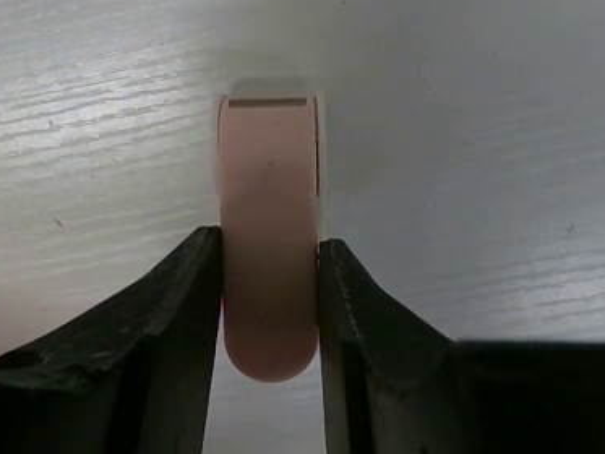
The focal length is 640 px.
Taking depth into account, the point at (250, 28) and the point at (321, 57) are 0.8 in apart.
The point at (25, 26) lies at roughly 6.3 in from the camera.
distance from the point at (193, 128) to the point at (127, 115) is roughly 0.7 in
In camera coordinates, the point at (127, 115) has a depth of 6.6 in.
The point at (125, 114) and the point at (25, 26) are 1.3 in apart.
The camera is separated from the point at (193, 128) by 6.7 in.
